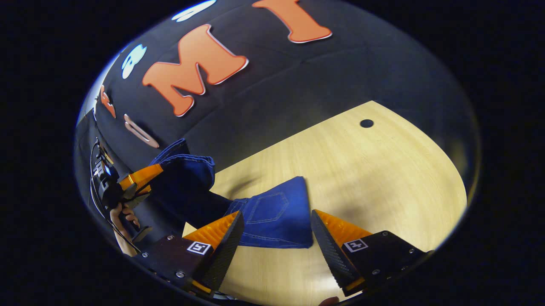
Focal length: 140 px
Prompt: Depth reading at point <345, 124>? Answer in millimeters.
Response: 460mm

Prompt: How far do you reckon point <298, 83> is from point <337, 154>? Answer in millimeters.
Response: 309mm

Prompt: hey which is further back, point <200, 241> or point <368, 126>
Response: point <368, 126>

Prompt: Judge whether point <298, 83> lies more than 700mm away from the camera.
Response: nope

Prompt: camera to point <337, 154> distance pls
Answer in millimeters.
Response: 396mm

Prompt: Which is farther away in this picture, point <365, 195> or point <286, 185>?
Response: point <286, 185>

